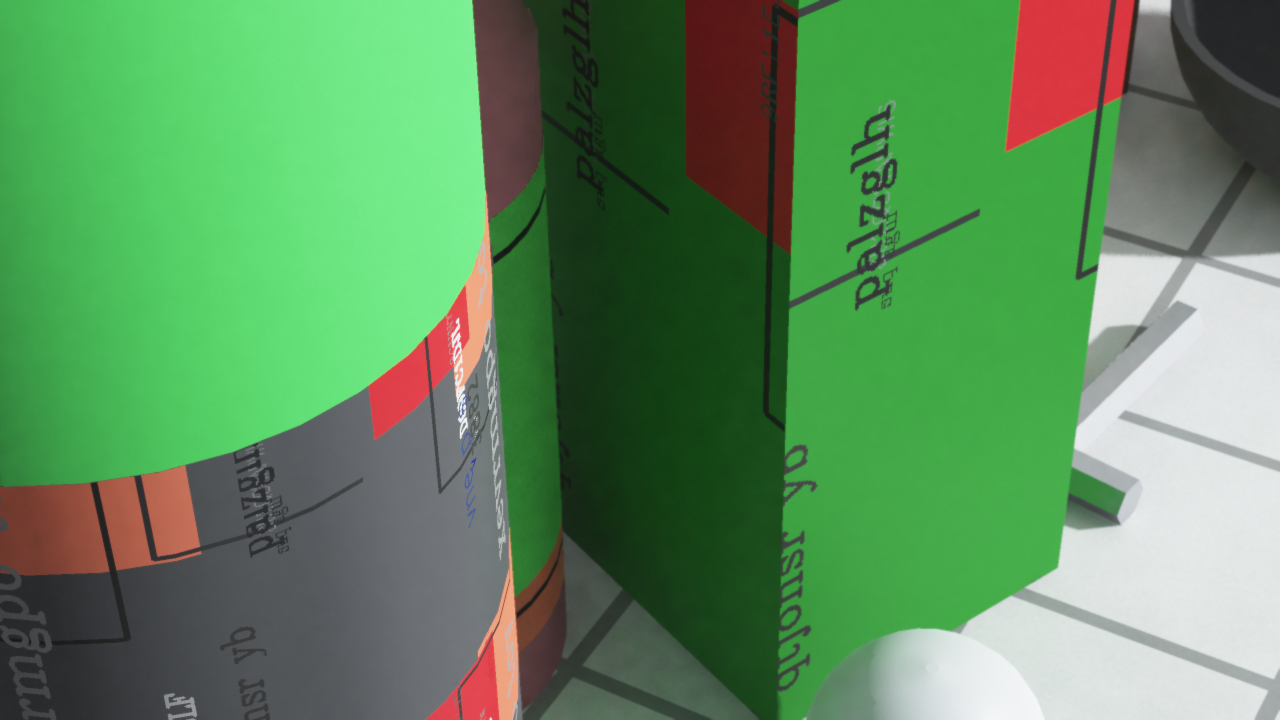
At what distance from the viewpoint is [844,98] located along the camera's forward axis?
340 millimetres

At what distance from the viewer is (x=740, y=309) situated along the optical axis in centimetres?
37.0

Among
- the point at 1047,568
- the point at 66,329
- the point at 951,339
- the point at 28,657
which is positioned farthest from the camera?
the point at 1047,568

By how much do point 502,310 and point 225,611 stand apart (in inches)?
4.63

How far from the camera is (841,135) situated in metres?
0.344

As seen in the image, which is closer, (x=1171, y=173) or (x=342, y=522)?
(x=342, y=522)

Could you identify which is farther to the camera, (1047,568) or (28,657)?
(1047,568)

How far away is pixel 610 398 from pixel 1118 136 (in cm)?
19.0

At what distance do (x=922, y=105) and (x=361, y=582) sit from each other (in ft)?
0.417

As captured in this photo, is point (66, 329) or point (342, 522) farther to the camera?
point (342, 522)

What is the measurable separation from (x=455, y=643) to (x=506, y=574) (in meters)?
0.019

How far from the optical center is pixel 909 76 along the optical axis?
34.7 cm

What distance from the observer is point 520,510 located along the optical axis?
0.396 metres

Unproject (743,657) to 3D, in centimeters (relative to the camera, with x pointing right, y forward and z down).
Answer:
(1.8, 41.7, 5.1)

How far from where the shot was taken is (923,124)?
0.355 m

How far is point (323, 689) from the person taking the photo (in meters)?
0.273

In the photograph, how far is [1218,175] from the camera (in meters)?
0.546

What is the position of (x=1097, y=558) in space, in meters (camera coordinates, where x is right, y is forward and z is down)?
(0.086, 0.452, 0.037)

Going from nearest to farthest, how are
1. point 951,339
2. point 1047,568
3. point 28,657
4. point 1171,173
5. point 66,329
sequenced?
point 66,329 → point 28,657 → point 951,339 → point 1047,568 → point 1171,173

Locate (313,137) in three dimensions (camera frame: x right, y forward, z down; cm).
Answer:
(-3.1, 23.1, -2.1)

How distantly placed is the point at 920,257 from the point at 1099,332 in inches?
5.60

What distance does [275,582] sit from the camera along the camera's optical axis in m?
0.259

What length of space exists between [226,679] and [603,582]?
0.188 m
